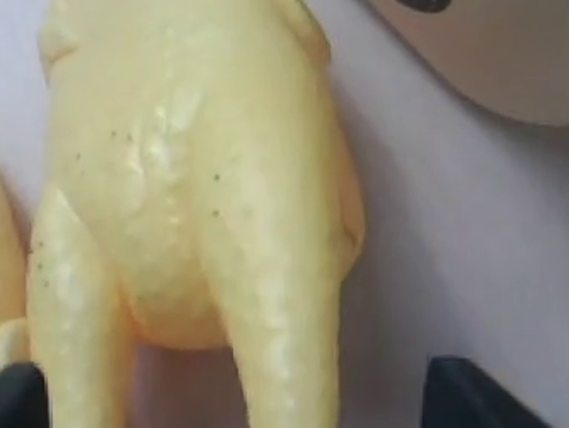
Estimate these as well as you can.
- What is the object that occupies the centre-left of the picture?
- A yellow rubber chicken
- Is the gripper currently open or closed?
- Open
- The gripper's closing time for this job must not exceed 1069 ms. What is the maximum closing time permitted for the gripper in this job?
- 1069 ms
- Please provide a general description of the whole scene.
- A glossy yellow rubber chicken with small dark specks lies on a pale, plain surface, and part of another yellow item is visible at the left edge. A beige object with a rounded edge and a dark mark enters from the upper right. Dark gripper fingertips appear in the two lower corners.
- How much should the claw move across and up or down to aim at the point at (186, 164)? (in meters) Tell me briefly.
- Correction is 0.009 metres left and 0.015 metres up.
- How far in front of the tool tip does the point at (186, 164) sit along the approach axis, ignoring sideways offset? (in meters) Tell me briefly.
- Approx. 0.072 metres.
